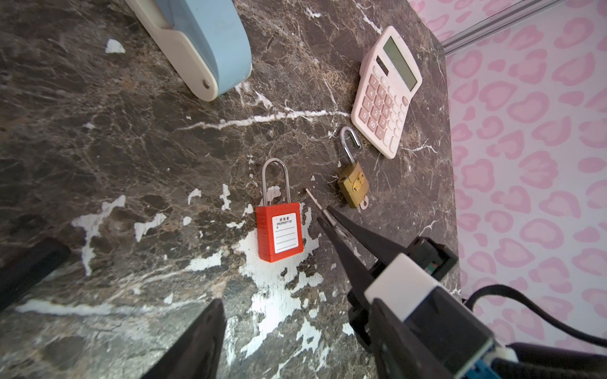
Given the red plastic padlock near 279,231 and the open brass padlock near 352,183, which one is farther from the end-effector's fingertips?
the open brass padlock

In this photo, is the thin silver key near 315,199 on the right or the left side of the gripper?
right

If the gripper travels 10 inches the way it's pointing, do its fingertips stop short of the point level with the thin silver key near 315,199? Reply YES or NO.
NO

